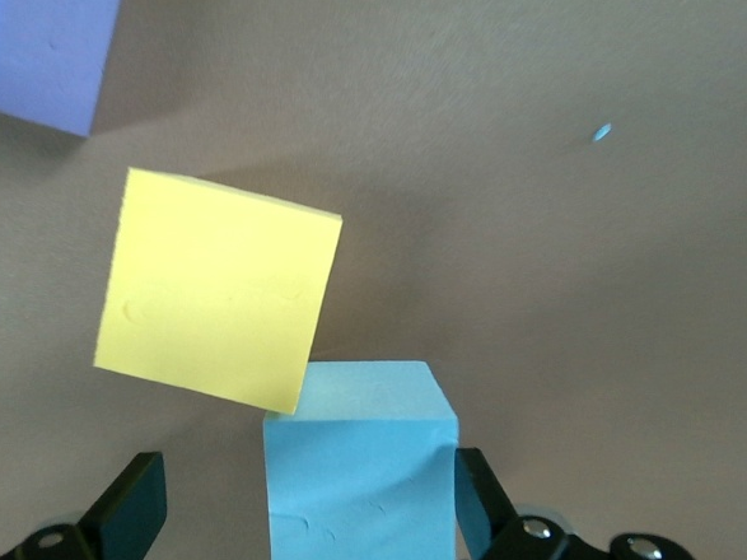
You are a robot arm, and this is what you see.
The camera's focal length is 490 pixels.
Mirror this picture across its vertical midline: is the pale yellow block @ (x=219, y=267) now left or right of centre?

right

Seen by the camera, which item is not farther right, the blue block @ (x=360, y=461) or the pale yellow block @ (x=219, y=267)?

the pale yellow block

